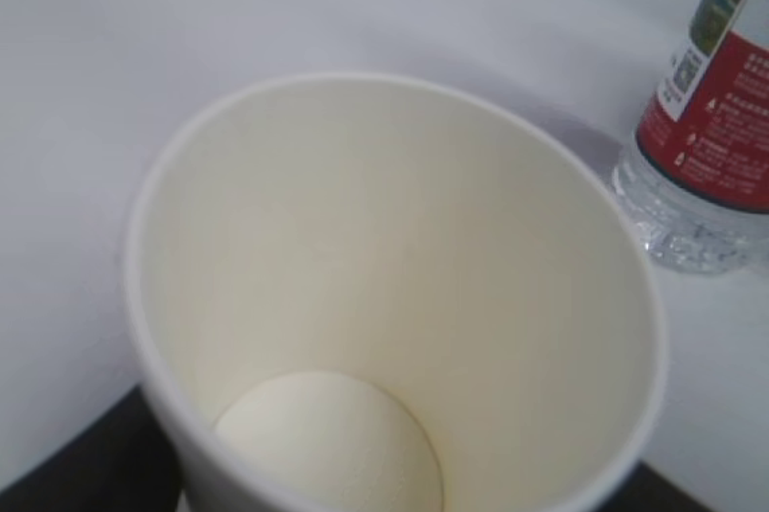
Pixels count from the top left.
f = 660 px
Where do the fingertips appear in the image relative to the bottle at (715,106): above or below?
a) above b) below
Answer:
b
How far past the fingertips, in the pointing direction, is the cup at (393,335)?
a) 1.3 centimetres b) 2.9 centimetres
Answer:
b
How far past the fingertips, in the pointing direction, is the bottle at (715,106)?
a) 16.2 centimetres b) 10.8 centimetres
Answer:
b
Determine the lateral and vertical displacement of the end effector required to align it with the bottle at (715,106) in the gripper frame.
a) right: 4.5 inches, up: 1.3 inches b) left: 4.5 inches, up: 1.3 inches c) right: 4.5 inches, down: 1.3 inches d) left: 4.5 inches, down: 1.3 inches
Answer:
a
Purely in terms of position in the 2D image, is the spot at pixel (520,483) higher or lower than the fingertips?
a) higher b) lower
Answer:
b
